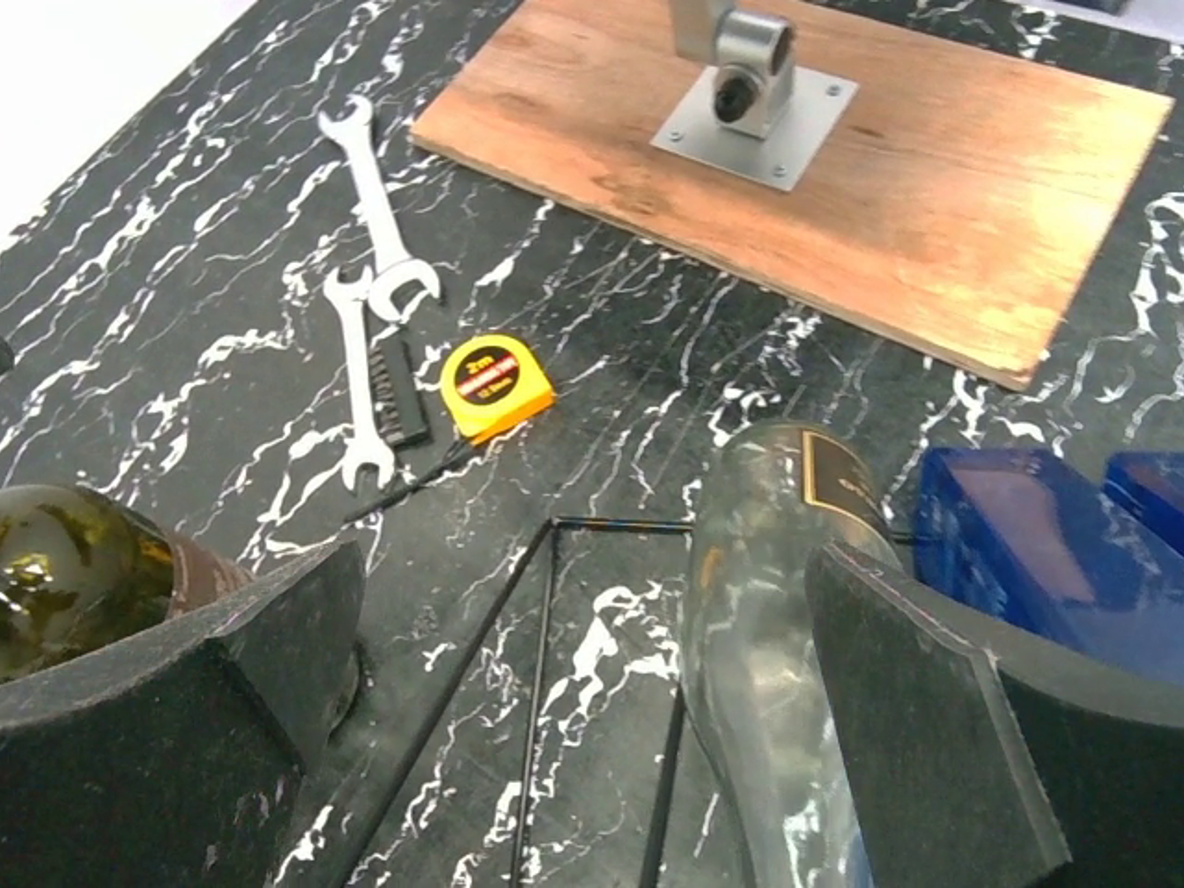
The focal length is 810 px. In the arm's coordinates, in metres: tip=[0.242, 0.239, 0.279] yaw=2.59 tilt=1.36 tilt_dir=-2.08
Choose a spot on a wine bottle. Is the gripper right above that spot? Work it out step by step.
Wine bottle: pixel (28, 574)
Spot straight below the gripper: (672, 745)
Offset right in the image ≈ -0.173 m
Offset up in the image ≈ 0.026 m
Image right, in the arm's axes = (cos(yaw), sin(yaw)) = (cos(2.59), sin(2.59)) = (-0.852, 0.524)
Image up, in the arm's axes = (-sin(yaw), cos(yaw)) = (-0.524, -0.852)
Move = offset right × image right + offset up × image up = -0.173 × (-0.852, 0.524) + 0.026 × (-0.524, -0.852) = (0.134, -0.113) m
New position = tip + move = (0.242, 0.239) + (0.134, -0.113) = (0.376, 0.126) m
Distance to move = √(0.134² + (-0.113)²) = 0.175 m
Lined up (within 0.02 m)? 0.175 ≥ 0.02, so no
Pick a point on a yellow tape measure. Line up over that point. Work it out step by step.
Yellow tape measure: pixel (496, 387)
Spot straight below the gripper: (672, 745)
Offset right in the image ≈ -0.087 m
Offset up in the image ≈ 0.193 m
Image right, in the arm's axes = (cos(yaw), sin(yaw)) = (cos(2.59), sin(2.59)) = (-0.852, 0.524)
Image up, in the arm's axes = (-sin(yaw), cos(yaw)) = (-0.524, -0.852)
Move = offset right × image right + offset up × image up = -0.087 × (-0.852, 0.524) + 0.193 × (-0.524, -0.852) = (-0.027, -0.210) m
New position = tip + move = (0.242, 0.239) + (-0.027, -0.210) = (0.215, 0.029) m
Distance to move = √((-0.027)² + (-0.210)²) = 0.212 m
Lined up already (within 0.02 m)? 0.212 ≥ 0.02, so no
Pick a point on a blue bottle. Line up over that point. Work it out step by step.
Blue bottle: pixel (1031, 550)
Spot straight below the gripper: (672, 745)
Offset right in the image ≈ 0.132 m
Offset up in the image ≈ 0.038 m
Image right, in the arm's axes = (cos(yaw), sin(yaw)) = (cos(2.59), sin(2.59)) = (-0.852, 0.524)
Image up, in the arm's axes = (-sin(yaw), cos(yaw)) = (-0.524, -0.852)
Move = offset right × image right + offset up × image up = 0.132 × (-0.852, 0.524) + 0.038 × (-0.524, -0.852) = (-0.132, 0.037) m
New position = tip + move = (0.242, 0.239) + (-0.132, 0.037) = (0.110, 0.276) m
Distance to move = √((-0.132)² + 0.037²) = 0.137 m
Lined up already (within 0.02 m)? 0.137 ≥ 0.02, so no
